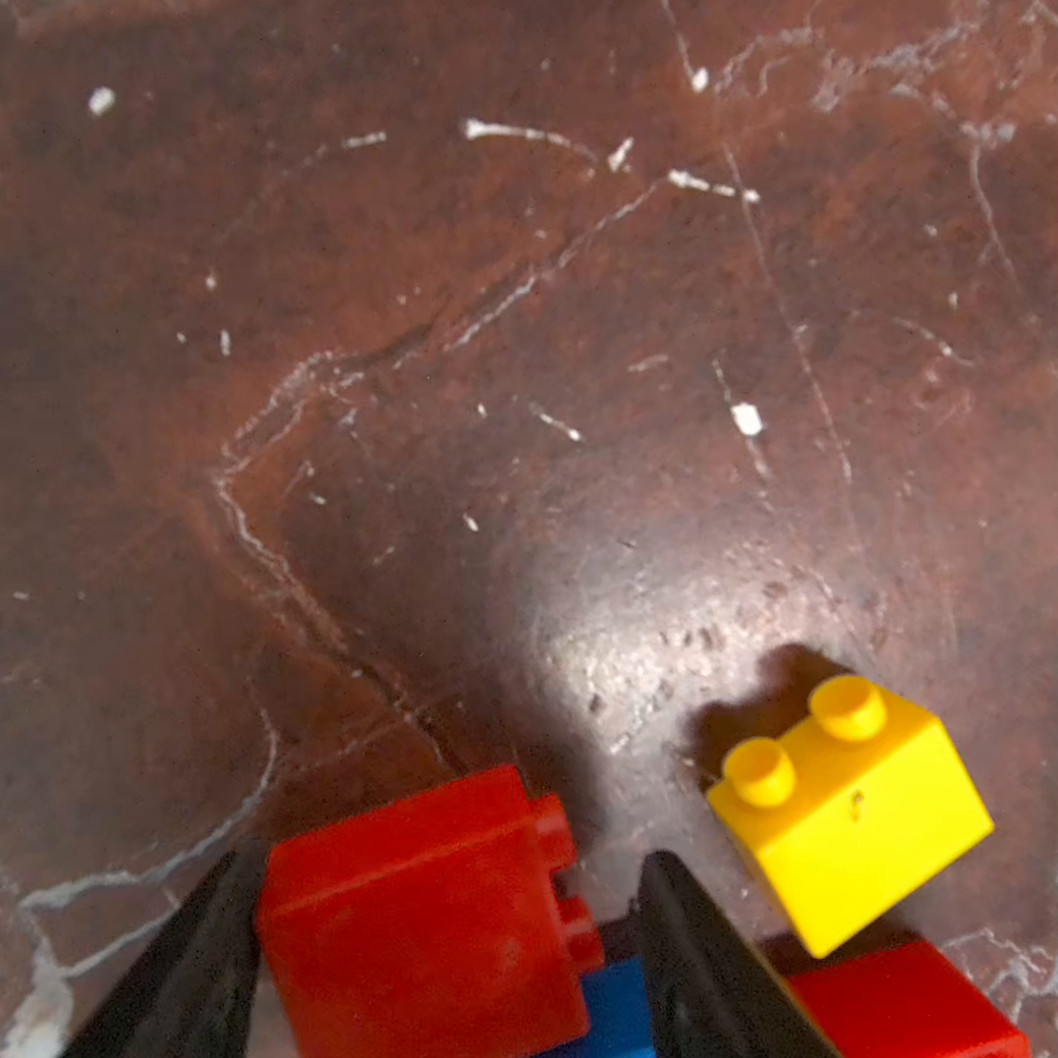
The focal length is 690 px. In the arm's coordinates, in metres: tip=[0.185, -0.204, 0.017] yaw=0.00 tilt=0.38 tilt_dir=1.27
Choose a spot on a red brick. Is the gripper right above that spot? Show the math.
Red brick: pixel (423, 935)
Where the gripper would land: (443, 898)
Error right in the image ≈ -0.004 m
Error up in the image ≈ -0.002 m
Image right, in the arm's axes = (cos(yaw), sin(yaw)) = (cos(0.00), sin(0.00)) = (1.000, 0.000)
Image up, in the arm's axes = (-sin(yaw), cos(yaw)) = (0.000, 1.000)
Move = error right × image right + error up × image up = -0.004 × (1.000, 0.000) + (-0.002) × (0.000, 1.000) = (-0.004, -0.002) m
Target = tip + move = (0.185, -0.204) + (-0.004, -0.002) = (0.181, -0.206) m
Length of the move = √((-0.004)² + (-0.002)²) = 0.004 m
Lined up (within 0.02 m)? 0.004 < 0.02, so yes
